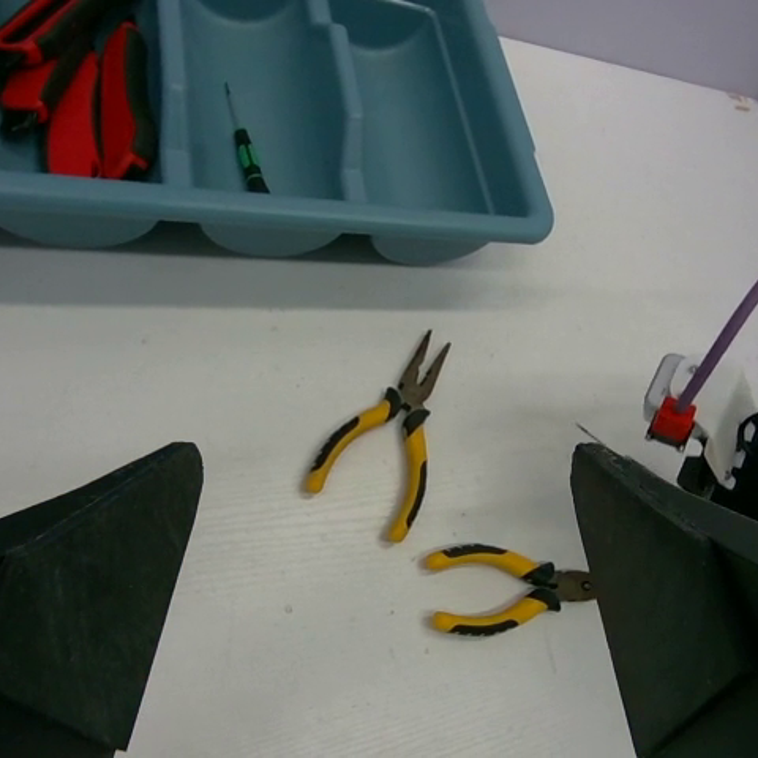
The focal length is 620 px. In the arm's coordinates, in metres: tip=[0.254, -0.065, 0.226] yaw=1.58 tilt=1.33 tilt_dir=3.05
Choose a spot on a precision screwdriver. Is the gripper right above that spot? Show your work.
Precision screwdriver: pixel (243, 146)
Going straight down, the gripper lands at: (235, 578)
Error right in the picture ≈ -0.032 m
Error up in the picture ≈ 0.303 m
Picture right, in the arm's axes = (cos(yaw), sin(yaw)) = (cos(1.58), sin(1.58)) = (-0.009, 1.000)
Picture up, in the arm's axes = (-sin(yaw), cos(yaw)) = (-1.000, -0.009)
Move = error right * picture right + error up * picture up = -0.032 * (-0.009, 1.000) + 0.303 * (-1.000, -0.009) = (-0.303, -0.035) m
Goal = tip + move = (0.254, -0.065) + (-0.303, -0.035) = (-0.049, -0.100) m
Distance to move = sqrt((-0.303)^2 + (-0.035)^2) = 0.305 m
Lined up (within 0.02 m)? 0.305 >= 0.02, so no
